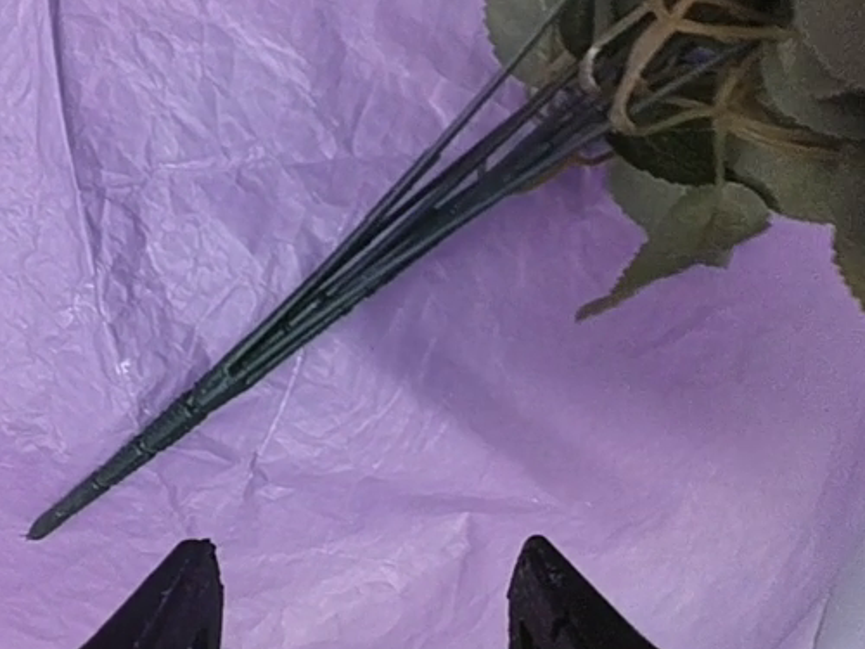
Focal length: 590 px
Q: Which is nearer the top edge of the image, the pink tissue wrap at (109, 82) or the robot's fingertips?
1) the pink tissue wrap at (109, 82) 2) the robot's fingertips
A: 1)
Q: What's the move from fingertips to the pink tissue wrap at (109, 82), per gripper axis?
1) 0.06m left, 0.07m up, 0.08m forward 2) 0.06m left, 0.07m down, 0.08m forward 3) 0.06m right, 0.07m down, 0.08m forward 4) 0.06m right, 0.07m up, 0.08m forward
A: 1)
